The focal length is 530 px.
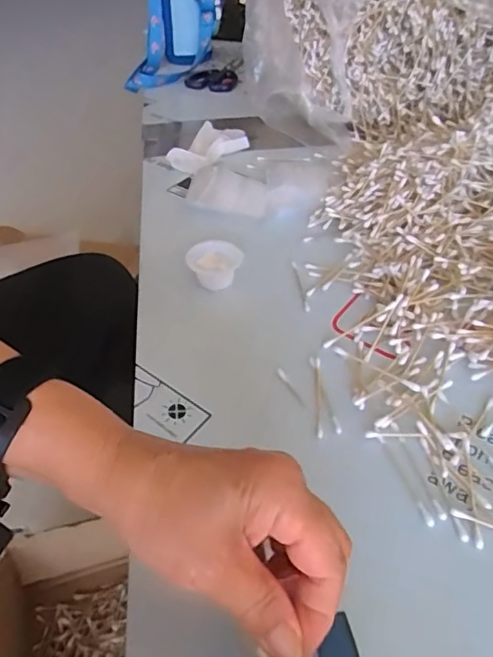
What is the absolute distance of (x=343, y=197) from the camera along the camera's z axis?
58.7cm

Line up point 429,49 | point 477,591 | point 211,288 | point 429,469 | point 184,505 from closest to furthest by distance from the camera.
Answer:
point 184,505, point 477,591, point 429,469, point 211,288, point 429,49

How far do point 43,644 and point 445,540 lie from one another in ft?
1.868

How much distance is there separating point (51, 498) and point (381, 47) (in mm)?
724

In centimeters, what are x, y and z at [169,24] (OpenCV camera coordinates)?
(-14.6, -58.0, 94.4)

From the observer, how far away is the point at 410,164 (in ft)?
1.841

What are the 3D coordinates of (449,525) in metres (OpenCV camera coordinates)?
(0.127, 0.121, 0.361)

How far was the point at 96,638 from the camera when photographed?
0.684 m

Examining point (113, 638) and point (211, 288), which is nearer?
point (211, 288)

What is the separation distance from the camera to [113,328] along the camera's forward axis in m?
0.487

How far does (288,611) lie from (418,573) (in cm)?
13.4

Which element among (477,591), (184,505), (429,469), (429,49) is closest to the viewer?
(184,505)

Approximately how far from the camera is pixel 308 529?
0.238 metres

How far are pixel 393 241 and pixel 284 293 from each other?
131mm

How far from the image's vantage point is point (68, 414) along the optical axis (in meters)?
0.248

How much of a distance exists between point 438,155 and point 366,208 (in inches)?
3.65

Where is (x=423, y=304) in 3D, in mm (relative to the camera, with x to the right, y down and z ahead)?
(157, -24, 486)

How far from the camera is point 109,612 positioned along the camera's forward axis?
71.7 cm

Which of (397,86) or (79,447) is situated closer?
(79,447)

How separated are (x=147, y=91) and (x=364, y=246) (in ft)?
1.846

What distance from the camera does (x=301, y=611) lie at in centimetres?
24.7

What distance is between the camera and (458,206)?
56.6cm
